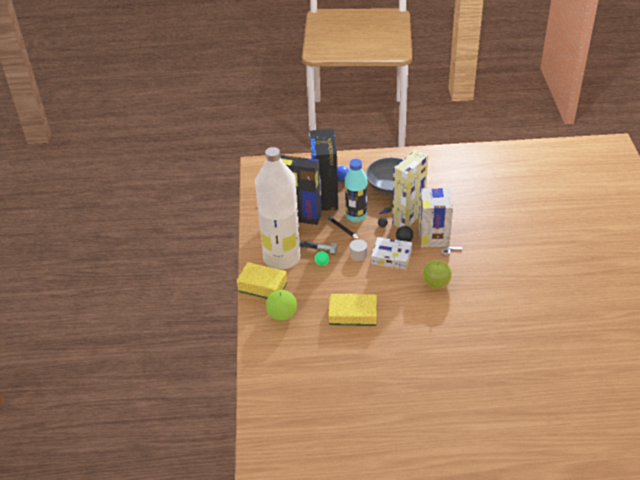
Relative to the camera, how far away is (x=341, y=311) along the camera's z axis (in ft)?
6.332

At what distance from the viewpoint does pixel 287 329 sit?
6.361 feet

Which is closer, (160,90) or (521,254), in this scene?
(521,254)

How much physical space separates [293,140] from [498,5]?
1562mm

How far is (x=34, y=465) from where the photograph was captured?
9.035ft

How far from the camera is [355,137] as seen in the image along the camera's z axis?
3926 mm

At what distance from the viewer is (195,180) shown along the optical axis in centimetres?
374.4

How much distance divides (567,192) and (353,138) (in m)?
1.778

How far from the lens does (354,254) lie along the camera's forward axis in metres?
2.075

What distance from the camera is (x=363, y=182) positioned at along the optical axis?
2111 mm

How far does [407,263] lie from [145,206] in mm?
1827

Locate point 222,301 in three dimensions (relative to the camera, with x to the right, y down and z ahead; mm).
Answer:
(-354, 223, 3232)

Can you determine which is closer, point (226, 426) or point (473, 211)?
point (473, 211)

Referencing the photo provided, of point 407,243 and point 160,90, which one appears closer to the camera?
point 407,243

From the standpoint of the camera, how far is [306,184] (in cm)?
209.9

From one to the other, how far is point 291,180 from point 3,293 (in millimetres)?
1793

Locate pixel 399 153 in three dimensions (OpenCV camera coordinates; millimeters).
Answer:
(212, -231, 2378)

